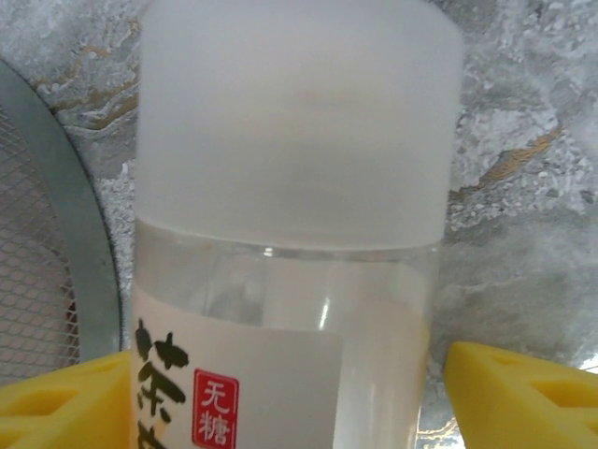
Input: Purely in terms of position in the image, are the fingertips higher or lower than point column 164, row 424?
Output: Higher
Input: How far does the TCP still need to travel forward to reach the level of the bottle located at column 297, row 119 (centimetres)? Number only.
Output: 0.8
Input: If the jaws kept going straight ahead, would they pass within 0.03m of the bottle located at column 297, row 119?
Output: No
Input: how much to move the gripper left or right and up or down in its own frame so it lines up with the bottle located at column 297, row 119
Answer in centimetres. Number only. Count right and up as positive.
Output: -0.2, 5.9
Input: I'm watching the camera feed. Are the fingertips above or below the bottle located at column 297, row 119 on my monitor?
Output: Below
